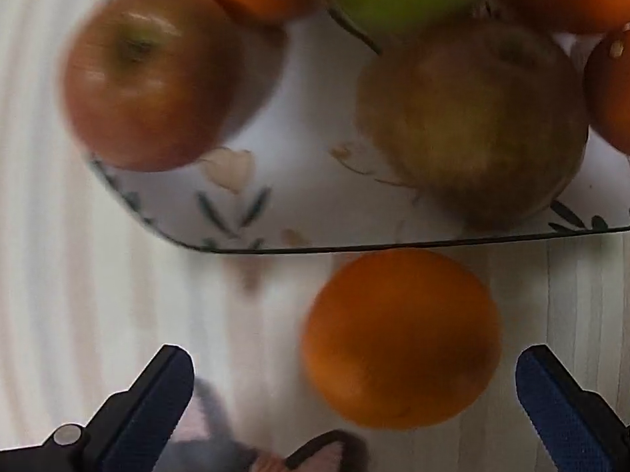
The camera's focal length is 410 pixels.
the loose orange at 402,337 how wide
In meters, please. 0.062 m
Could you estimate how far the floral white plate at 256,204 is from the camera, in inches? 5.8 in
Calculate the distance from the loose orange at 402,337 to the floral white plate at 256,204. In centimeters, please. 7.5 cm
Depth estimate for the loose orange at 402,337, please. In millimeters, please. 107 mm
